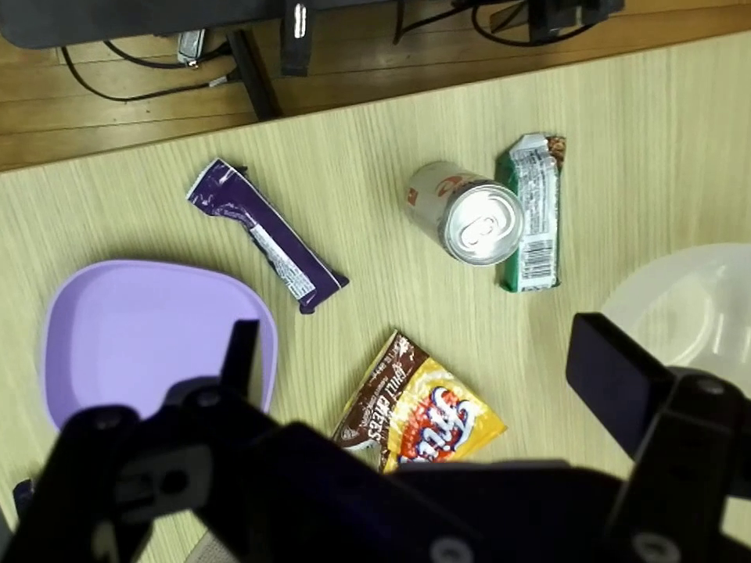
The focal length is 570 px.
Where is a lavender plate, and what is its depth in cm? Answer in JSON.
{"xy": [140, 336], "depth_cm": 48.3}
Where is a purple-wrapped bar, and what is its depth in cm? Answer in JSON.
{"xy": [271, 235], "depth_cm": 43.9}
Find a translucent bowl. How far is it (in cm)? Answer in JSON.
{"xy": [702, 305], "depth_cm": 51.4}
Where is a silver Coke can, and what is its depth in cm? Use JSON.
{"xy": [482, 222], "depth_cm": 36.7}
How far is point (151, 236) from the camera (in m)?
0.46
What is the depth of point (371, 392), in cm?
48.9
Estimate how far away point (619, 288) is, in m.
0.47
